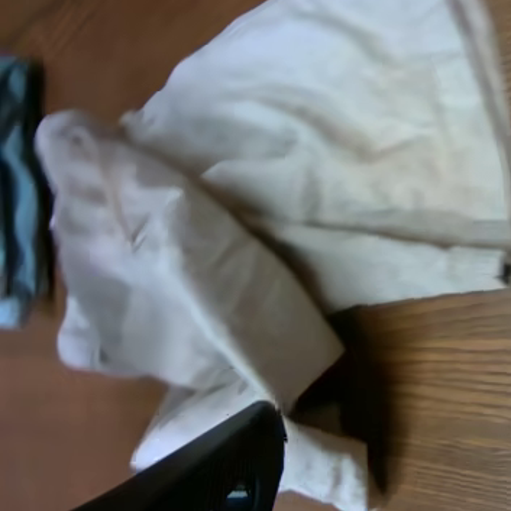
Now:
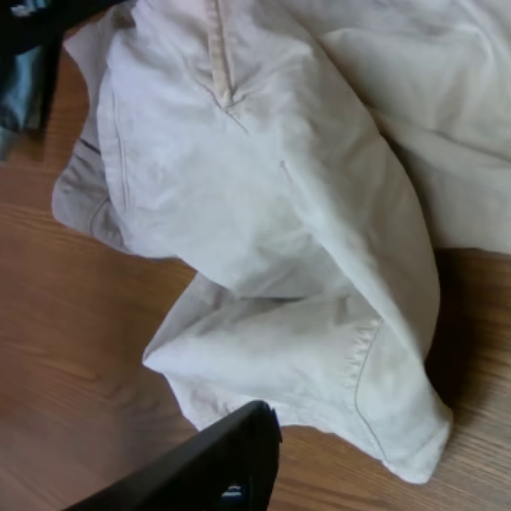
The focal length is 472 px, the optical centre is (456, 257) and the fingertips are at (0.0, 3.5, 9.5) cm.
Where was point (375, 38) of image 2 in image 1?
[243, 163]
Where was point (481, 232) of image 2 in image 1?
[355, 291]
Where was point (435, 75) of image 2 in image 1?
[290, 179]
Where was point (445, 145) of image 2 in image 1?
[310, 231]
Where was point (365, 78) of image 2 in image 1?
[246, 195]
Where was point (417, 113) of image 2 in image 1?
[289, 211]
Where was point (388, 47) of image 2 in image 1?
[254, 167]
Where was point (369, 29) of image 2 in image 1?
[243, 156]
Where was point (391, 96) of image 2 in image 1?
[269, 203]
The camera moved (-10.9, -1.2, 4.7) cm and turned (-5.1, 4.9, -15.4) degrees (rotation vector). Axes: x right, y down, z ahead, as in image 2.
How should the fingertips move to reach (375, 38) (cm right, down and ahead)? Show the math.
Same point in image 1: (243, 163)
Lens distortion: small
With the camera's turn undone = (243, 163) rotated by (5.1, -4.9, 15.4) degrees = (227, 51)
Disparity in x = 227 - 375 = -148 px
Pixels from centre = 227 - 456 = -229 px
Depth = (focal length * move right - pixels from centre * move ahead) / disparity = (472 * (-10.9) - (-229) * 4.7) / (-148) = (-5144.8 - (-1076.3)) / (-148) = -4068.5 / (-148) = 27.5 cm
Right of the camera = (x - centre x) * depth / focal length = (375 - 456) * 27.5 / 472 = -4.7 cm
Down from the camera = (y - centre y) * depth / focal length = (38 - 257) * 27.5 / 472 = -12.8 cm
Offset = (right, down, depth) - fingertips = (-4.7, -12.8, 27.5) - (0.0, 3.5, 9.5) = (-4.7, -16.3, 18.0) cm
If I closed now, would that point be between the fingertips? no
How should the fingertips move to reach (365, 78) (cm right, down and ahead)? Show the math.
Same point in image 1: (246, 195)
Lens distortion: small
With the camera's turn undone = (246, 195) rotated by (5.1, -4.9, 15.4) degrees = (223, 85)
Disparity in x = 223 - 365 = -142 px
Pixels from centre = 223 - 456 = -233 px
Depth = (focal length * move right - pixels from centre * move ahead) / disparity = (472 * (-10.9) - (-233) * 4.7) / (-142) = (-5144.8 - (-1095.1)) / (-142) = -4049.7 / (-142) = 28.5 cm
Right of the camera = (x - centre x) * depth / focal length = (365 - 456) * 28.5 / 472 = -5.5 cm
Down from the camera = (y - centre y) * depth / focal length = (78 - 257) * 28.5 / 472 = -10.8 cm
Offset = (right, down, depth) - fingertips = (-5.5, -10.8, 28.5) - (0.0, 3.5, 9.5) = (-5.5, -14.3, 19.0) cm
If I closed now, would that point be between the fingertips? no
